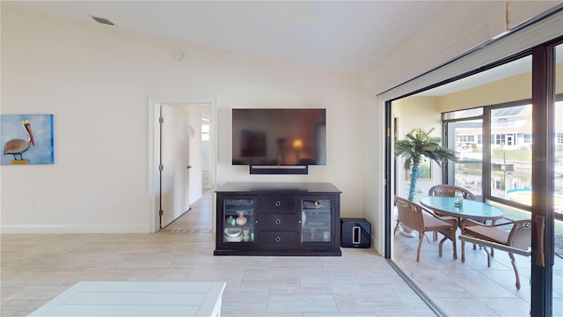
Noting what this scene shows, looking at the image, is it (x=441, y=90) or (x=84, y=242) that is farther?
(x=441, y=90)

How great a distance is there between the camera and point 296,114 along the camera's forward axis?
10.6ft

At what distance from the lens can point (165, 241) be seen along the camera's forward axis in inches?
132

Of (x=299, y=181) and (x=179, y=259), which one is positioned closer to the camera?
(x=179, y=259)

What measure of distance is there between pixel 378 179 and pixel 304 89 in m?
1.62

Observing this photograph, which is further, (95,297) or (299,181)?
(299,181)

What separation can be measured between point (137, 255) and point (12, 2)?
3860 millimetres

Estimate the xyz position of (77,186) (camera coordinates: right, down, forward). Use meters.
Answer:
(-3.11, 0.42, 3.63)

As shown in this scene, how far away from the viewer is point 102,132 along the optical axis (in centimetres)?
362

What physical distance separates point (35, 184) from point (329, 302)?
4.53 metres

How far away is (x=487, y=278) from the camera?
2.44m

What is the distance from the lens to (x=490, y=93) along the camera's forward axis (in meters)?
2.88

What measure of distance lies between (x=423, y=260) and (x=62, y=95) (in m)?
5.52

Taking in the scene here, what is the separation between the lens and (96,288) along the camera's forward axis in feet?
4.89

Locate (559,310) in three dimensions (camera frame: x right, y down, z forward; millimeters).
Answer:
(1439, 787, 1232)

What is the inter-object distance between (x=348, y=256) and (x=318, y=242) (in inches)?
15.7

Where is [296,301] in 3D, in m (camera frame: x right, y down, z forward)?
(0.13, 1.26, 2.09)

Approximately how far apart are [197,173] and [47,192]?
253cm

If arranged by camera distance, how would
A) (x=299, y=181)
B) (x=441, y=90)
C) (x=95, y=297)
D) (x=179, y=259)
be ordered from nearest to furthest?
(x=95, y=297) < (x=179, y=259) < (x=299, y=181) < (x=441, y=90)

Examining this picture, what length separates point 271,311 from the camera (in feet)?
6.47

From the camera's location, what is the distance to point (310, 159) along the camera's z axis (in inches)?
130

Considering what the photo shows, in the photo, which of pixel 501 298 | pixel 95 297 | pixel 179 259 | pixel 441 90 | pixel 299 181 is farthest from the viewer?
pixel 441 90

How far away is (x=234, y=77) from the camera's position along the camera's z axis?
350 cm
